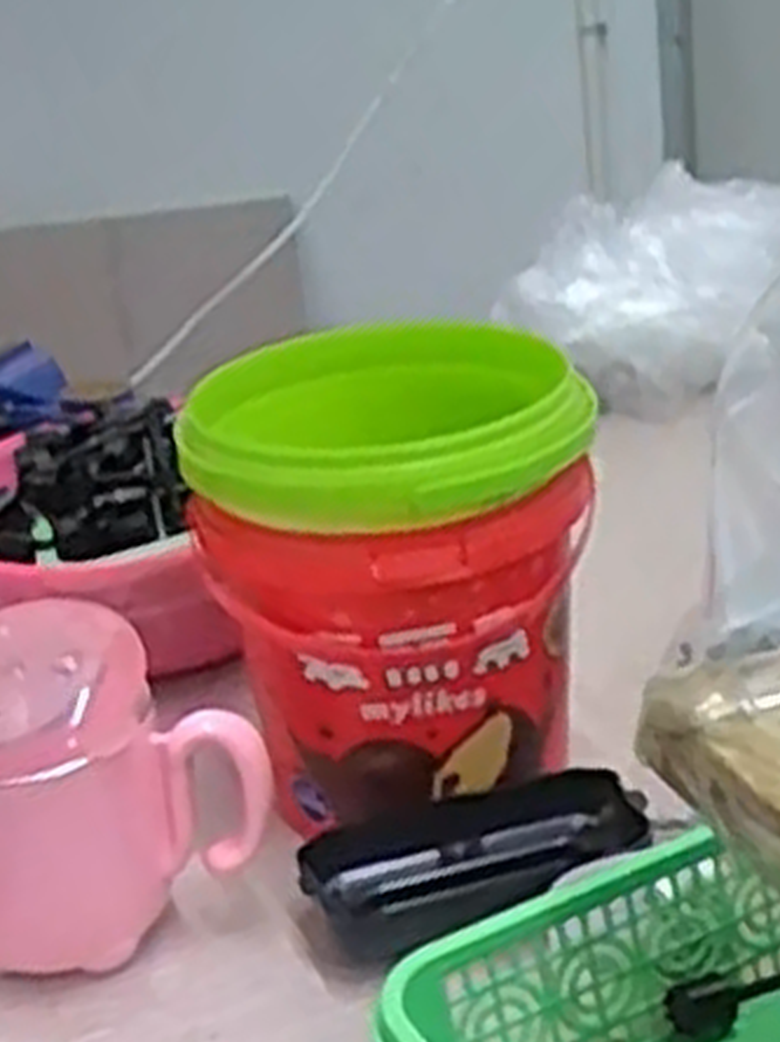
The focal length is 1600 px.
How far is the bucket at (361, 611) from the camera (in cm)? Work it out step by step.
Edge pixels: (367, 325), (367, 818)
Real span ≈ 17.2 cm
Apparent span = 818 - 325 = 493 px
Depth = focal length · real span / apparent span = 1600 · 17.2 / 493 = 55.8 cm
